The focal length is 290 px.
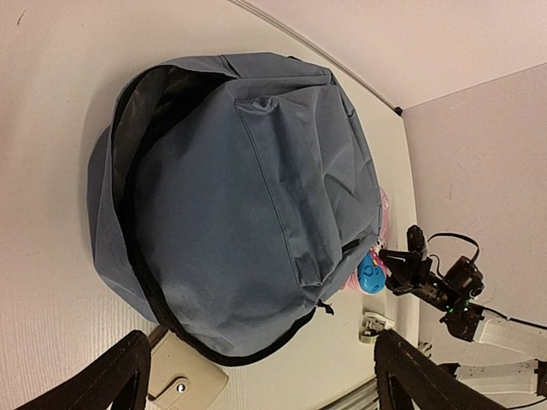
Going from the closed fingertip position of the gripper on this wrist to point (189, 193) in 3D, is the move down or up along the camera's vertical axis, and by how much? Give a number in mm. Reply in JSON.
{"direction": "up", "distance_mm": 57}

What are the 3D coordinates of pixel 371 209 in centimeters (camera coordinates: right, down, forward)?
(16.9, 1.6, 44.8)

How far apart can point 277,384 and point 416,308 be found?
52.5cm

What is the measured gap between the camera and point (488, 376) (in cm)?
39.2

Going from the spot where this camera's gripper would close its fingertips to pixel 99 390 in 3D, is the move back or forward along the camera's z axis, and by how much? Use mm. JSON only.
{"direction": "back", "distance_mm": 38}

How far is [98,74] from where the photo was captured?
276 millimetres

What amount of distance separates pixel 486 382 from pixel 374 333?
0.28 metres

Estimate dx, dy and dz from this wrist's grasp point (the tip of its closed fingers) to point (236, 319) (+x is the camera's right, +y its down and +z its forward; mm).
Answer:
(-25, 47, 132)

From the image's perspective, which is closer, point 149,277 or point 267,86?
point 149,277

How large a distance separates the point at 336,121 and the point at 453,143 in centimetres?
58.0

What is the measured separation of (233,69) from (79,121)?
18.9cm

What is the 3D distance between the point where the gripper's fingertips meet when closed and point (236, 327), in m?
0.14

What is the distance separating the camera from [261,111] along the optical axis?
0.30 metres

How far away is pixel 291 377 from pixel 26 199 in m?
0.41

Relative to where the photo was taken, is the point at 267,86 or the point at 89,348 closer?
the point at 89,348

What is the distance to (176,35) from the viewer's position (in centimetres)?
35.4

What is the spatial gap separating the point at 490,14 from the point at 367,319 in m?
0.72

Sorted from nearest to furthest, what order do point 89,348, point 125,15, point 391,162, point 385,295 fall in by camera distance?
point 89,348 → point 125,15 → point 385,295 → point 391,162

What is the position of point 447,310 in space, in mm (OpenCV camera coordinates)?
(360, 221, 473)

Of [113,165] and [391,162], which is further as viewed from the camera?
[391,162]

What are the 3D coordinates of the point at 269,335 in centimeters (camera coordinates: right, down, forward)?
(0.3, 13.3, 26.5)

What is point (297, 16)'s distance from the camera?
0.53 meters

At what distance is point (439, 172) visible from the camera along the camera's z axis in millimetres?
766

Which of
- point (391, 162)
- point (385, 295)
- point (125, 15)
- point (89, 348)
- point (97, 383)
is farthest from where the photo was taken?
point (391, 162)

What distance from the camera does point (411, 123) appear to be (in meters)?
0.85

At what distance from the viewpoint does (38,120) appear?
0.23 metres

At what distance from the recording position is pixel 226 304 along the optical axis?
0.22 m
